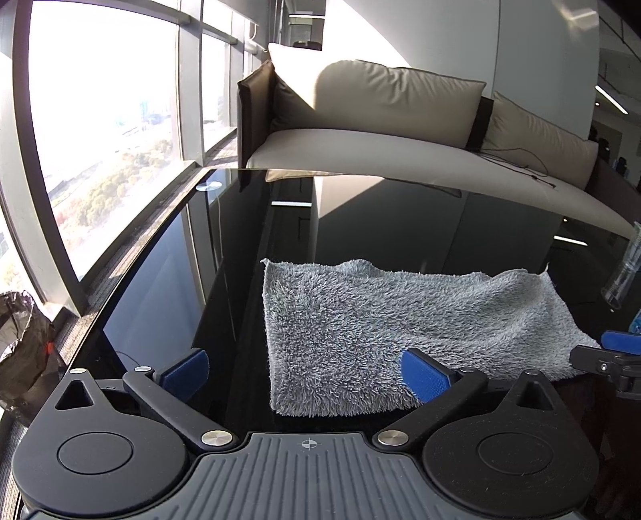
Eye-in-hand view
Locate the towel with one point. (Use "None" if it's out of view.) column 385, row 320
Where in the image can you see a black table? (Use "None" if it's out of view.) column 401, row 224
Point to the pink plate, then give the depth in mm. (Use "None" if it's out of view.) None
